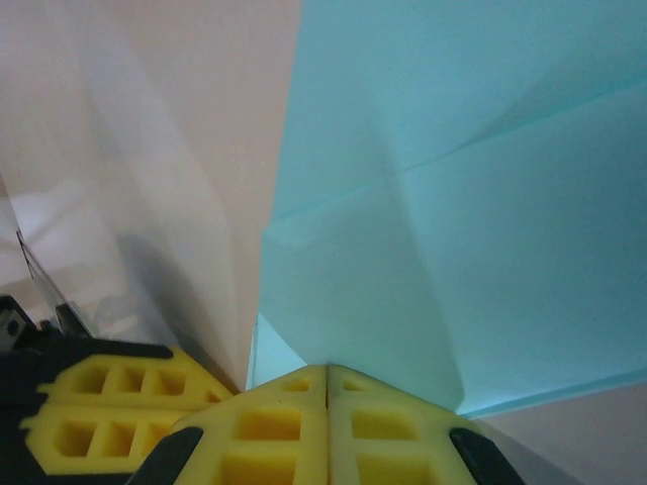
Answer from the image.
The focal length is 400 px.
**Question:** Check: the spot at (158, 130) nearer than 8 cm to camera?
(A) Yes
(B) No
**Answer:** (B) No

**Question:** I need to know: is the spot at (15, 21) over 10 cm from the camera?
(A) No
(B) Yes
**Answer:** (B) Yes

**Question:** Which is the far one, the spot at (150, 76) or the spot at (642, 258)?
(A) the spot at (642, 258)
(B) the spot at (150, 76)
**Answer:** (B) the spot at (150, 76)

